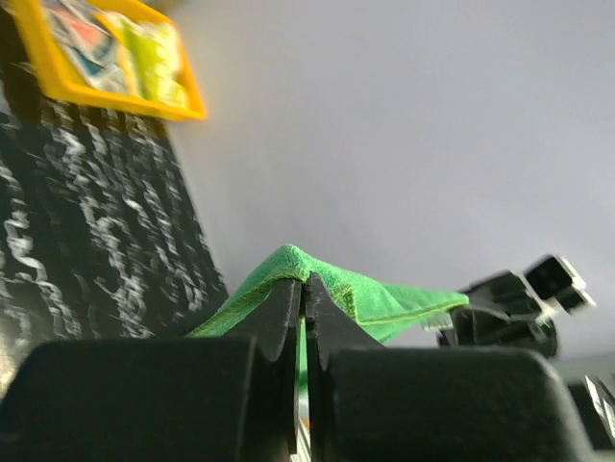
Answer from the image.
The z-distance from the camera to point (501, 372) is 1.3 in.
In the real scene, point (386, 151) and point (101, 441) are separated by 31.6 in, point to point.
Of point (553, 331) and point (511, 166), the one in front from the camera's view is point (553, 331).
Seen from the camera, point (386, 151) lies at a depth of 31.1 in.
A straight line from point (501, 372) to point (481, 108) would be 31.3 in long.
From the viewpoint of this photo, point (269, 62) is 33.0 in away.
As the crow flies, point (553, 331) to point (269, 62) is 29.4 in.
